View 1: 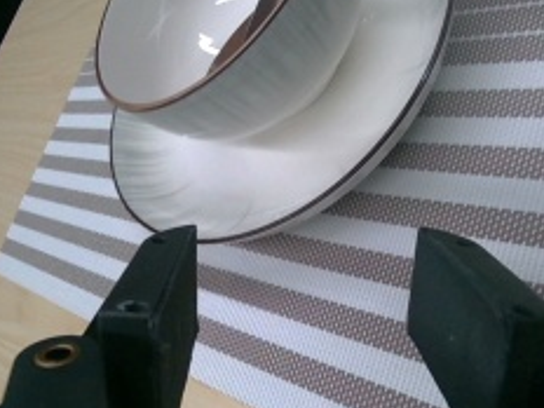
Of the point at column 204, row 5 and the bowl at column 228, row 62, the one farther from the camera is the point at column 204, row 5.
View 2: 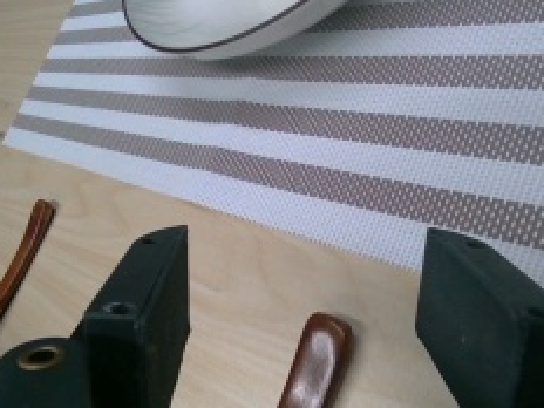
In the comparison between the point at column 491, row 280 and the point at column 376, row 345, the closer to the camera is the point at column 491, row 280.
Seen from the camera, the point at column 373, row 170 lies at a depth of 17 centimeters.
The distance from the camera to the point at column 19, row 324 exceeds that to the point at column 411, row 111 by 9 centimeters.
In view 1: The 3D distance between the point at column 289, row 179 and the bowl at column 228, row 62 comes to 7 centimeters.
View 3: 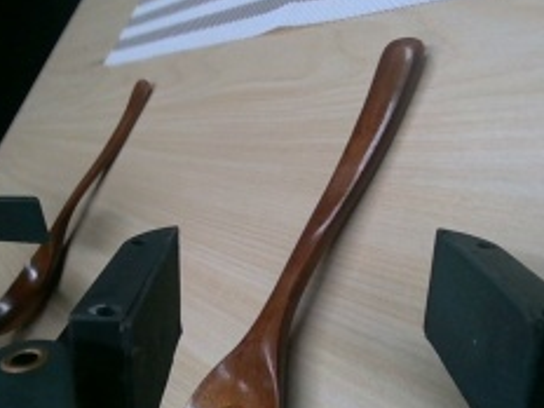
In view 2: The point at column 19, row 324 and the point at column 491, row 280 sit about 26 centimeters from each other.
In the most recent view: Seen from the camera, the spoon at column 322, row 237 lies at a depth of 16 centimeters.
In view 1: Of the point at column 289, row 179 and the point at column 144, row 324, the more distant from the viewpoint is the point at column 289, row 179.
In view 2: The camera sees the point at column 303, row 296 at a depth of 17 centimeters.
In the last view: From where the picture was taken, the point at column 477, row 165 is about 15 centimeters away.
